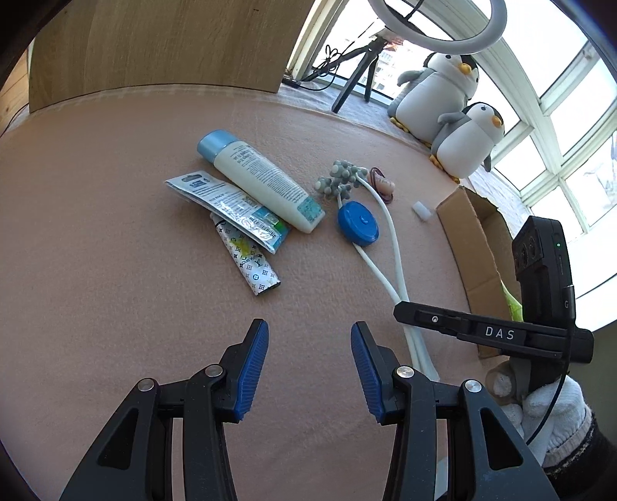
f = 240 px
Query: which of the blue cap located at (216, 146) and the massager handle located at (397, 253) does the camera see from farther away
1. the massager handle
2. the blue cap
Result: 1
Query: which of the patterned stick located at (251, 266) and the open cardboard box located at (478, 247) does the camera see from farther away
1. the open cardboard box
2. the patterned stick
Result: 1
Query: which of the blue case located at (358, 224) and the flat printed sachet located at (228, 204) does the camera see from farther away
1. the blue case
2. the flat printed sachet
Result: 1
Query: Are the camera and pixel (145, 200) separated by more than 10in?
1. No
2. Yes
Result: 1
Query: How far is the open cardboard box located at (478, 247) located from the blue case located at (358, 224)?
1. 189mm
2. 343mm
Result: 1
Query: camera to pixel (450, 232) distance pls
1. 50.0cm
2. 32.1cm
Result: 2
